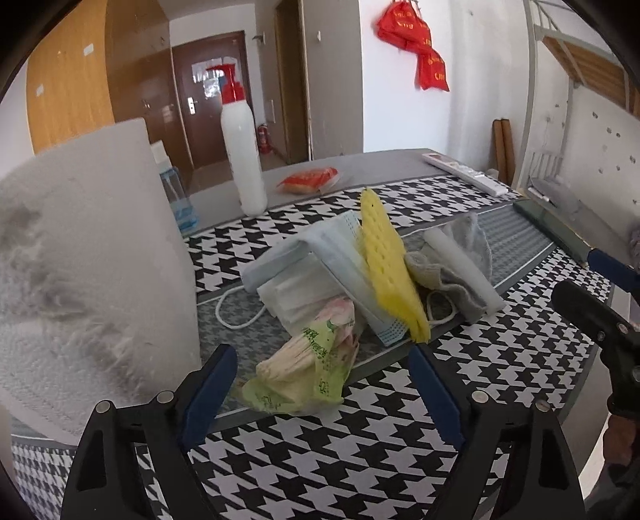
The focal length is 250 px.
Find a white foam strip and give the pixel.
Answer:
(460, 268)

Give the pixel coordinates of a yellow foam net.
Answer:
(384, 263)

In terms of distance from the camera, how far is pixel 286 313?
0.17 metres

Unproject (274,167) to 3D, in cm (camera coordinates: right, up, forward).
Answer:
(-55.9, 131.7, 266.4)

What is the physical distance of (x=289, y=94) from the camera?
2.04 meters

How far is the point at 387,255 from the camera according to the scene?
14.1cm

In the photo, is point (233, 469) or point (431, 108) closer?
point (233, 469)

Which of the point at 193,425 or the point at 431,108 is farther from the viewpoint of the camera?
the point at 431,108

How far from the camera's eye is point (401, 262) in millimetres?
152

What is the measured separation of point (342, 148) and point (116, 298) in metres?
1.64

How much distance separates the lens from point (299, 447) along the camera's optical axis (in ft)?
0.38

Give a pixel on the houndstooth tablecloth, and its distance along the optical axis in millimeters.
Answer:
[320, 460], 109 millimeters

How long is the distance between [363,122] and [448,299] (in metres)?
1.29

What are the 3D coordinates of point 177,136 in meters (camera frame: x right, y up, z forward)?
(-1.686, 1.652, 2.148)

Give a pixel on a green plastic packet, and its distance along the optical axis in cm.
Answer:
[303,375], 11.6 cm

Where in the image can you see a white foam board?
(91, 260)

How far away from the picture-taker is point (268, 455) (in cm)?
11.1

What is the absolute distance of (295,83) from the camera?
1.95m

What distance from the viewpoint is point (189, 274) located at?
0.656ft

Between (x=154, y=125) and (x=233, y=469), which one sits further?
(x=154, y=125)

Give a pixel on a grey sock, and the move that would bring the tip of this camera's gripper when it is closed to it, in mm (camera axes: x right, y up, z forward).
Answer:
[460, 239], offset (146, 76, 98)

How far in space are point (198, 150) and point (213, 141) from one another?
0.857ft

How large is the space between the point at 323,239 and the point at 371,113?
1.33 meters
